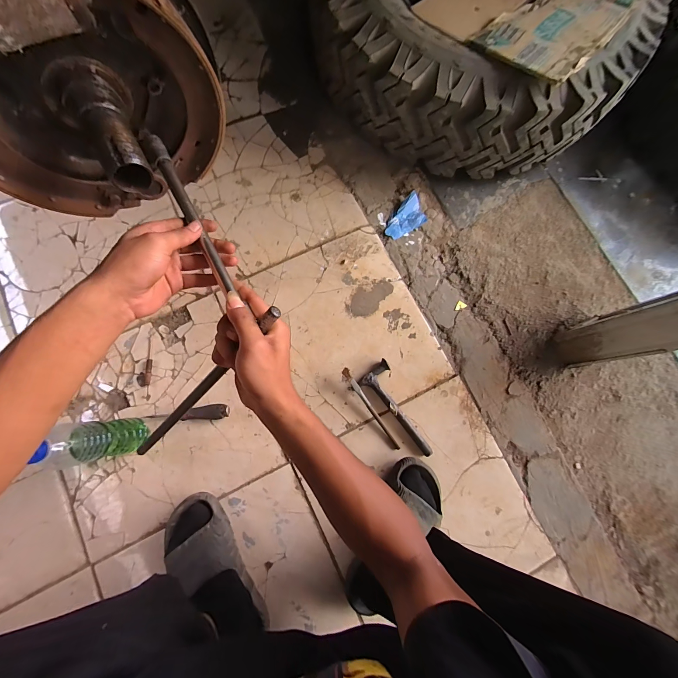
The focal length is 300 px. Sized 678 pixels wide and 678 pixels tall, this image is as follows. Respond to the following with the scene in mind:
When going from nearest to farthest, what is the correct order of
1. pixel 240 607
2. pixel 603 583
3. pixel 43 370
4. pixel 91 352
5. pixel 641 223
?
pixel 43 370
pixel 91 352
pixel 240 607
pixel 603 583
pixel 641 223

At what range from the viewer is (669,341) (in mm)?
456

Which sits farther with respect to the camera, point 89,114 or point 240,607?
point 240,607

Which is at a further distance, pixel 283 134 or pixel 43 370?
pixel 283 134

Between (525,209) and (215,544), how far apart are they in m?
0.964

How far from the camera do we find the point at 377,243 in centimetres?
70.5

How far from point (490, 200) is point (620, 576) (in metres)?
0.848

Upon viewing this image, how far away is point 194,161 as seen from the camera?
0.407 m

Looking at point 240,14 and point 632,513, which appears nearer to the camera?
point 632,513

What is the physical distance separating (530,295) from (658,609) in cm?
68.7

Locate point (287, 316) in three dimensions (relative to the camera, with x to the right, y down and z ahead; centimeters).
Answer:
(-11.1, -5.0, 65.3)

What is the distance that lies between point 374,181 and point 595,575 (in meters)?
0.964

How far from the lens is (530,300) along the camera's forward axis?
27.08 inches

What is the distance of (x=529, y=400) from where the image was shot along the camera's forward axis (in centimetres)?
63.8

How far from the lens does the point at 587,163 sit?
0.751 metres

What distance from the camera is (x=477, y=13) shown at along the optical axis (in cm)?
61.5

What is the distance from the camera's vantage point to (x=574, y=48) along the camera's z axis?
1.829ft

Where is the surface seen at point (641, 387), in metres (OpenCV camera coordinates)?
(0.646, 0.103, 0.642)

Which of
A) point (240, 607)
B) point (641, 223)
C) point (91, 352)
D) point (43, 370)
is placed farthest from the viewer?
point (641, 223)

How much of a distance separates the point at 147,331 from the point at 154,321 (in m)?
0.025

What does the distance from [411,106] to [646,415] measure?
31.45 inches

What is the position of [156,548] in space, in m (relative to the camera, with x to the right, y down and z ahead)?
(-0.338, 0.387, 0.558)

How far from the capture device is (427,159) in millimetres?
686
